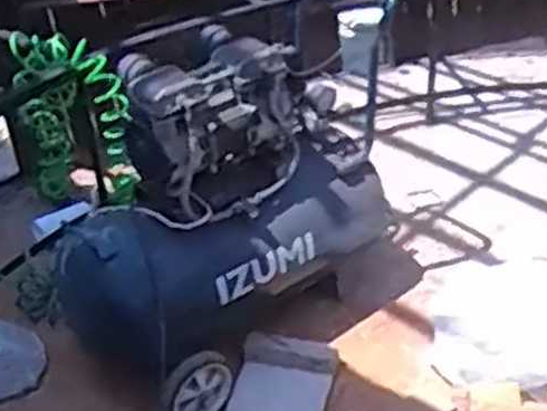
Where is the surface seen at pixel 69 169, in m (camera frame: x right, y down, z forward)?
(-0.482, -0.086, 1.980)

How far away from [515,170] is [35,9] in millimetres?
1337

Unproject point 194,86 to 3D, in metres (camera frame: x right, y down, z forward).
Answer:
(-0.131, -0.198, 1.401)

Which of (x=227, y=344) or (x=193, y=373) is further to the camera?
(x=227, y=344)

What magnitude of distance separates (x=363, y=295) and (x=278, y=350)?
1.154 feet

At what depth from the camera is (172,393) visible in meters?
1.44

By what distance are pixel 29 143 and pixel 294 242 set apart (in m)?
0.73

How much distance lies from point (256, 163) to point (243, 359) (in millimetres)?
385

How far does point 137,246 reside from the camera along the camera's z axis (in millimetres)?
1448

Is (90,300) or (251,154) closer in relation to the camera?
(251,154)

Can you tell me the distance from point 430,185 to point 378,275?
307mm

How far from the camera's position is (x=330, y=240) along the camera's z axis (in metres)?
1.61

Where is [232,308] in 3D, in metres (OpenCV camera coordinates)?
(-0.074, 0.186, 1.527)

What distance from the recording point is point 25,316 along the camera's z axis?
173.6 cm

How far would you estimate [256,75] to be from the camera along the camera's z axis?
1452mm

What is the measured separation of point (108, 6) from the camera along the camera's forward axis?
90.26 inches

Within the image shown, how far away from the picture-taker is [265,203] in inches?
59.32

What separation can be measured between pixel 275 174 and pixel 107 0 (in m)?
1.00

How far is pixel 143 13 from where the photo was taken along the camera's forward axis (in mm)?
2288

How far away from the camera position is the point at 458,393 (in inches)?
57.71

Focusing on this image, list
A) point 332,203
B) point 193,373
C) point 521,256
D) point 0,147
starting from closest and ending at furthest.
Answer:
point 193,373
point 332,203
point 521,256
point 0,147

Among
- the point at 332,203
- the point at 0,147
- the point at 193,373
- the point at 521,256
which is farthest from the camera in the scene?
the point at 0,147

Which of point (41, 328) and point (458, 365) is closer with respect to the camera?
point (458, 365)
